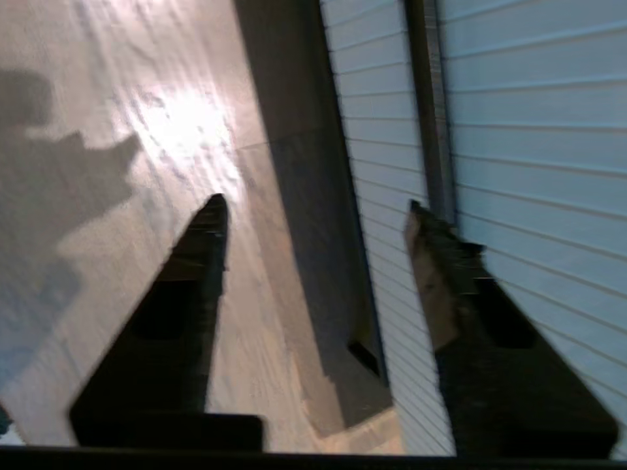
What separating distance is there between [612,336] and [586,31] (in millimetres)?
165

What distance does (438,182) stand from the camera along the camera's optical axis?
12.52 inches

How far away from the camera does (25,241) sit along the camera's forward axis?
1.462 feet

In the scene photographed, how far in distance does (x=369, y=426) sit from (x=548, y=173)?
0.651 m

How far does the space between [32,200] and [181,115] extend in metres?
0.198

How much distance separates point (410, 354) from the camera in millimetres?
476

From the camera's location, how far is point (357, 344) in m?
0.714

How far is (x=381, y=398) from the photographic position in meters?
0.770

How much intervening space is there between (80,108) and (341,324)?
479 millimetres

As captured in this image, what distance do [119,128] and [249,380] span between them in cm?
40.0

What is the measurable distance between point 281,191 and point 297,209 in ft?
0.118

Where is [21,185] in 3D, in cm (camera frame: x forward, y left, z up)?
(43.4, 31.8, 5.4)

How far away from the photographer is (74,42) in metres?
0.445

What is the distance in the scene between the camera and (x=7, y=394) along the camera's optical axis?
0.451m

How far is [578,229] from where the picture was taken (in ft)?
0.810

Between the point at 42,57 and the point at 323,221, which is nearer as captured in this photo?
the point at 42,57

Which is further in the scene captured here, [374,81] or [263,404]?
[263,404]

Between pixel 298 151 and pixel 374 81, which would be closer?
pixel 374 81

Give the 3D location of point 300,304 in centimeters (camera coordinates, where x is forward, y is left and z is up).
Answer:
(64.1, 2.1, -10.5)

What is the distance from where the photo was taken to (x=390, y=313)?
490 mm

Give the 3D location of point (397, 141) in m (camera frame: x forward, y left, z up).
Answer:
(0.369, -0.071, 0.080)
